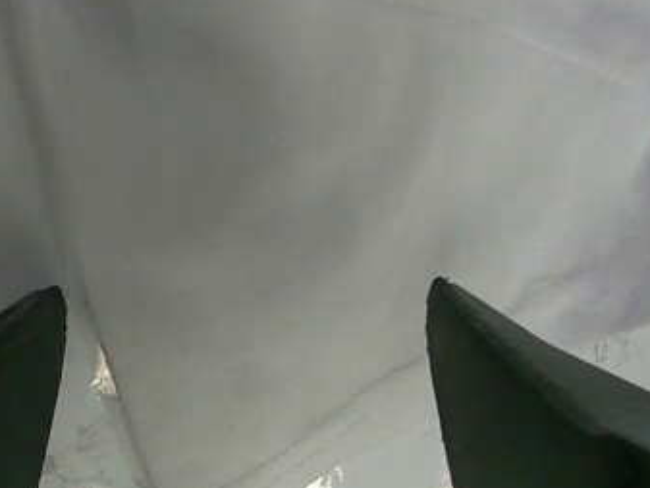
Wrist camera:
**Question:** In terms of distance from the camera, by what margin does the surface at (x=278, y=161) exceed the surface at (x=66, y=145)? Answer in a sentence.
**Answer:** The surface at (x=278, y=161) is more remote from the camera than the surface at (x=66, y=145) by 2.4 cm.

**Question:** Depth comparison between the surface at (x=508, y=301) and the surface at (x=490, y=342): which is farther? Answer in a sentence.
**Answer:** Looking at the surface at (x=508, y=301) and the surface at (x=490, y=342), the one further back is the surface at (x=508, y=301).

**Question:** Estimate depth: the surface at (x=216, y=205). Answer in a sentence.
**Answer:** The distance from the camera to the surface at (x=216, y=205) is 15.9 cm.

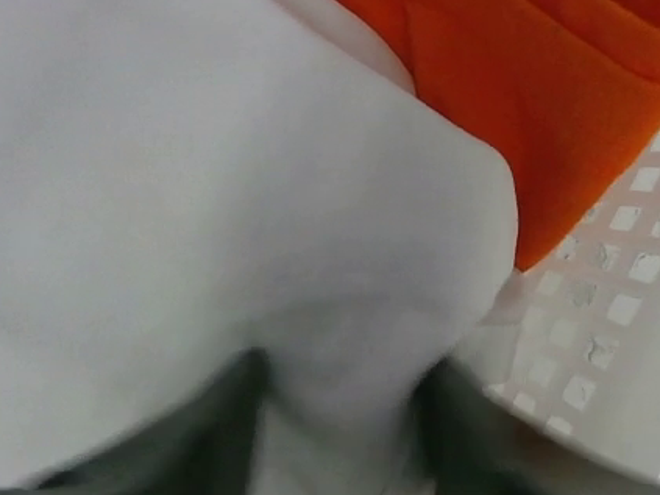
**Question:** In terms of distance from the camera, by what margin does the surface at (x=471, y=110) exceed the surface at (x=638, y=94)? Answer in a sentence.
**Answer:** The surface at (x=471, y=110) is more remote from the camera than the surface at (x=638, y=94) by 3.3 cm.

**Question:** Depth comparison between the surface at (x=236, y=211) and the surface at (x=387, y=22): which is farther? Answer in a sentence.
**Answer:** Looking at the surface at (x=236, y=211) and the surface at (x=387, y=22), the one further back is the surface at (x=387, y=22).

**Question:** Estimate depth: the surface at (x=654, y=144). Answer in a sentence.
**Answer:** The distance from the camera to the surface at (x=654, y=144) is 14.0 cm.

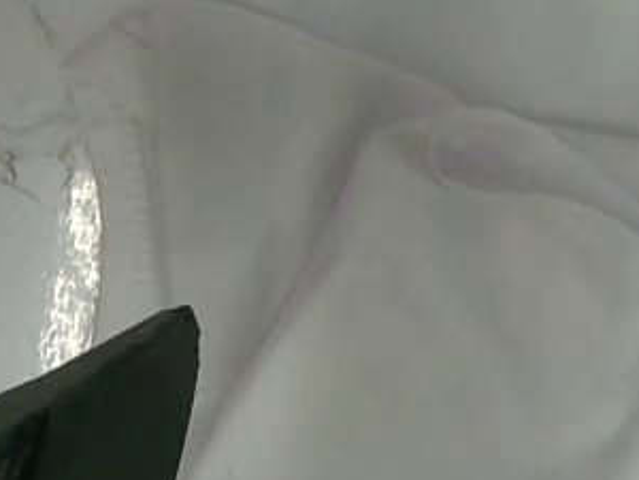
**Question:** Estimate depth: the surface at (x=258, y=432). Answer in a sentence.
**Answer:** The distance from the camera to the surface at (x=258, y=432) is 23.1 cm.

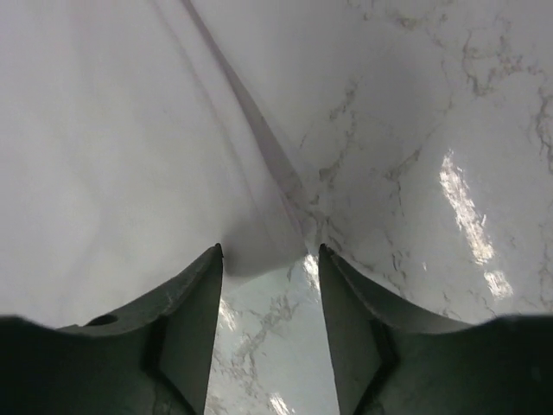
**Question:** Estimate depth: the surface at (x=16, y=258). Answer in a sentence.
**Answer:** The distance from the camera to the surface at (x=16, y=258) is 22.6 cm.

